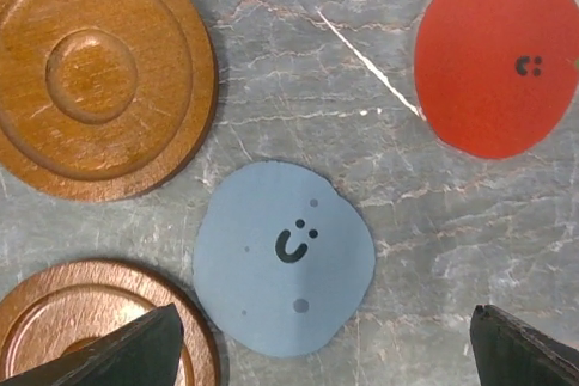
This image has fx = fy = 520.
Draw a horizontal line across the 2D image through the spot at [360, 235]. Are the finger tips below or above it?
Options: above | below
below
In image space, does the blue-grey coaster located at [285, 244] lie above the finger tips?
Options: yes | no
yes
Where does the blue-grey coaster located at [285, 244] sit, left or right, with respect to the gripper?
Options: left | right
left
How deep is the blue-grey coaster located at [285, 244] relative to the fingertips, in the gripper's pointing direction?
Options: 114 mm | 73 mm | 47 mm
73 mm
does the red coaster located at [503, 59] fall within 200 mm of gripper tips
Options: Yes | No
Yes
